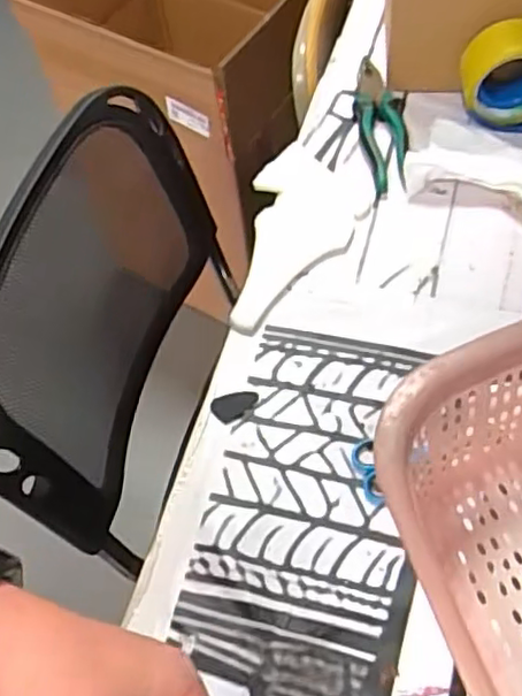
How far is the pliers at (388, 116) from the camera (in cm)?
80.0
